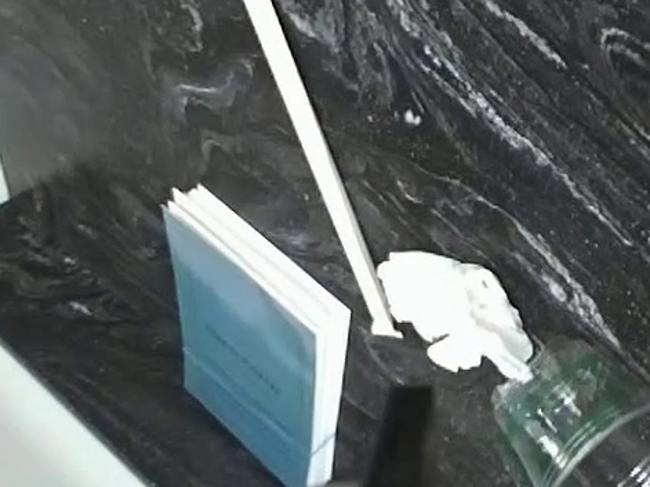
Given the crumpled white tissue at (454, 309) and pixel (202, 213), return the one farther from the camera. Answer in JSON. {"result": "pixel (202, 213)"}
How far is the wrapped straw at (307, 135) from where the picture was taken? (in metres) Answer in JSON. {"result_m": 0.602}
I need the actual distance from pixel (352, 262) to pixel (421, 353), not the on-screen one. (in metres) Answer in JSON. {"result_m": 0.071}
pixel (421, 353) vs pixel (146, 101), which is further away
Answer in JSON. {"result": "pixel (146, 101)"}
Can you estimate how far the wrapped straw at (307, 135) is from the crumpled white tissue at (454, 309)? (in metres) Answer in JSON. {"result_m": 0.142}
Range to pixel (210, 157)? (in metres) Answer in JSON. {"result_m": 0.704}
Quick one: pixel (352, 262) nearer the lens than pixel (133, 100)? Answer in JSON. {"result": true}
